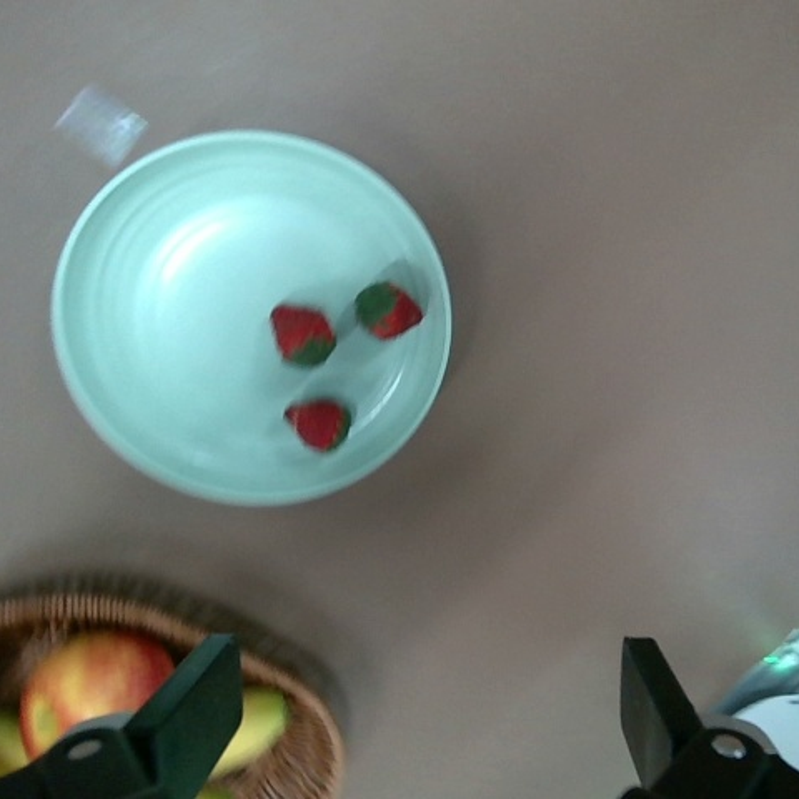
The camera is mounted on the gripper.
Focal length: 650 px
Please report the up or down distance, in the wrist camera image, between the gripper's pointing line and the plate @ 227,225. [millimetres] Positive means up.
141
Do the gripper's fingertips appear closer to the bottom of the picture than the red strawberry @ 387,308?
yes
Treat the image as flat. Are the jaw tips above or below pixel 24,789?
above
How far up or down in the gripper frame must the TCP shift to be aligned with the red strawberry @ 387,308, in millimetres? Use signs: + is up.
99
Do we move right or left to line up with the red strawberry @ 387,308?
left
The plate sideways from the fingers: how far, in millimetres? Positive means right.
-119
